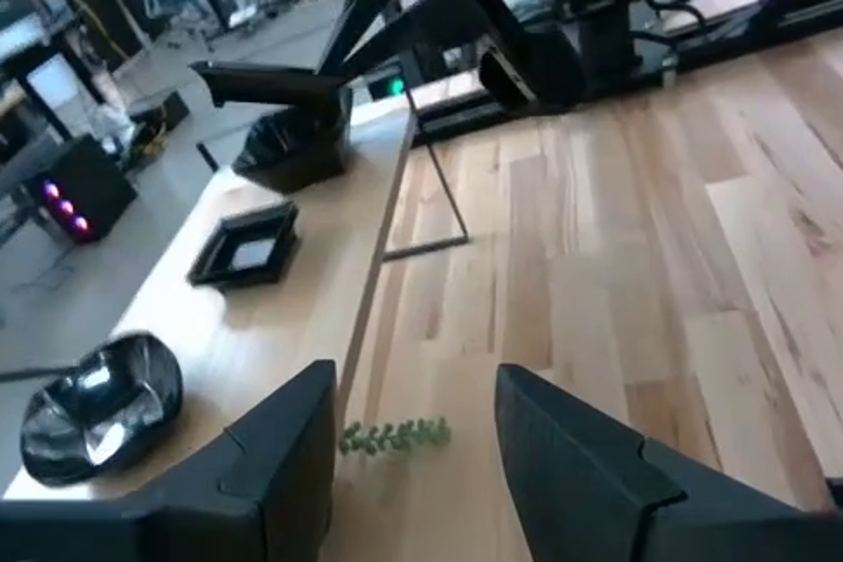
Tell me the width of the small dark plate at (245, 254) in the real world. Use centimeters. 6.5 centimetres
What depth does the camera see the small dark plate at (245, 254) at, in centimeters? 36.5 centimetres
